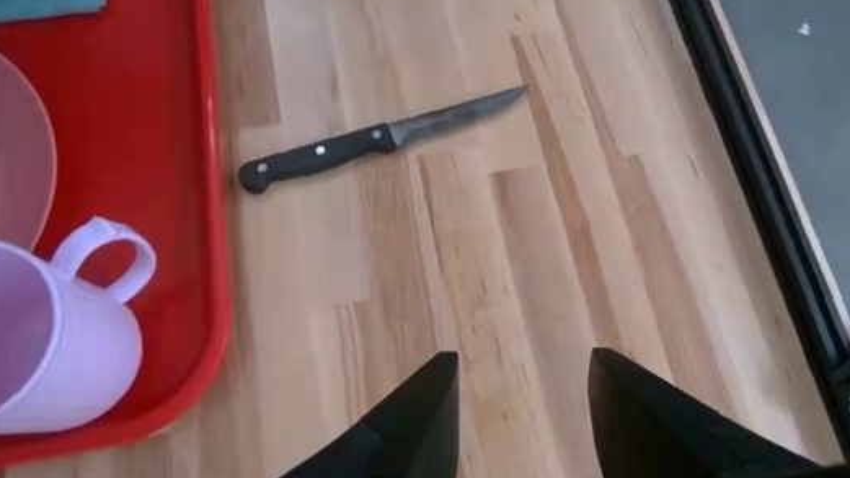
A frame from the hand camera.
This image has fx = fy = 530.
Would you say the knife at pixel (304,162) is left or right of the gripper? Reply in plain English.
Left, no doubt.
Tell me how much farther the gripper must advance to line up with the knife. Use cm. Reply in plain English.
The knife is 26.1 centimeters ahead.
Report the distance the mug lies ahead of the fingertips along the gripper's heading. Use cm. Reply in plain English.
9.6 centimeters.
How far to the left or right of where the gripper is pointing is the mug? Use cm. Reply in plain English.
19.9 centimeters left or so.
